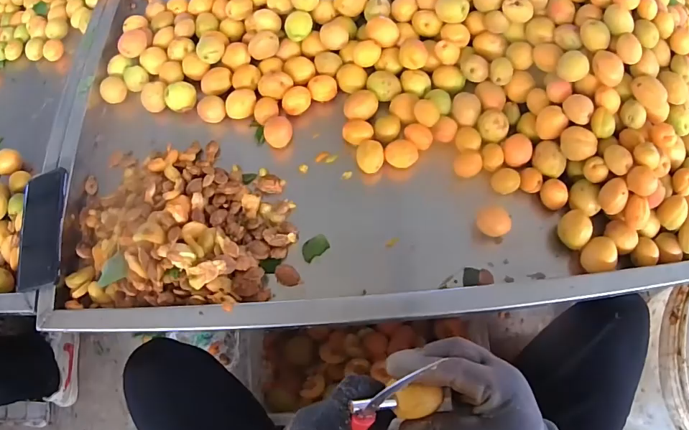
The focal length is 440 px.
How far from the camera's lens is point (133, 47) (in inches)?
23.25

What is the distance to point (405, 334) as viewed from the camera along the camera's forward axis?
2.129ft

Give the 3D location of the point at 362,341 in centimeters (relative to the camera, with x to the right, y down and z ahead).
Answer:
(2.8, 18.8, 64.2)

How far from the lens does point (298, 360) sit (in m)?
0.658

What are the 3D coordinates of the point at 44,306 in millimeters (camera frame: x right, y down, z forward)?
(-364, 106, 440)

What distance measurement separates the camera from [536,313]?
0.873m

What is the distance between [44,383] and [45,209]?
46.8 cm

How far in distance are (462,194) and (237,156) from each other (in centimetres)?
30.2

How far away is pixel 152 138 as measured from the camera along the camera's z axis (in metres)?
0.589

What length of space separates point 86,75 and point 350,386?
59.1 centimetres

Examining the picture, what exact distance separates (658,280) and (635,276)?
0.143 feet

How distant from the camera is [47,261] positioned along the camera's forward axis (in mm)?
456

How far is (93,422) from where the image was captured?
77.8 centimetres

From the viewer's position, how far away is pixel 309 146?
23.00 inches

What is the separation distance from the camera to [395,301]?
450 mm

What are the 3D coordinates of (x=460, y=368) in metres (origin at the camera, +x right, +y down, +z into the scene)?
(0.078, 0.099, 0.271)
